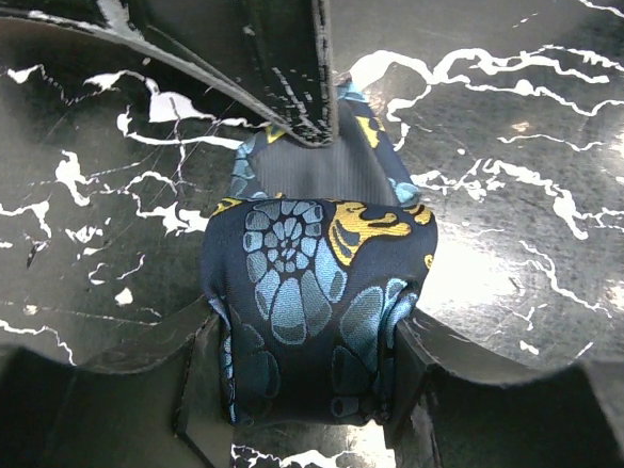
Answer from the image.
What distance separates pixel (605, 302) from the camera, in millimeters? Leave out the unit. 175
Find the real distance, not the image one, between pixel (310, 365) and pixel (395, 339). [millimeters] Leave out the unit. 23
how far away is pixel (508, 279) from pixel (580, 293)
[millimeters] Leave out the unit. 33
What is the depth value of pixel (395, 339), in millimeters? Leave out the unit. 103
